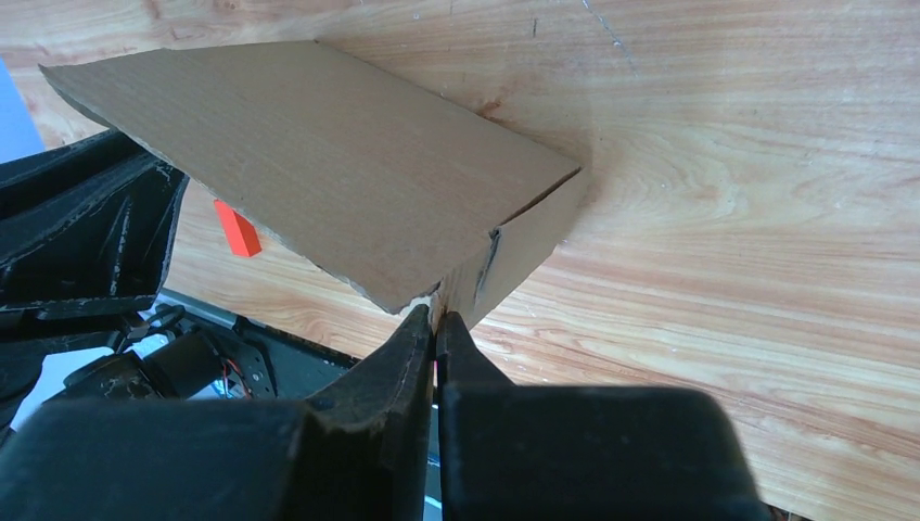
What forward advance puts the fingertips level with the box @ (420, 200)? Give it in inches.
1.2 in
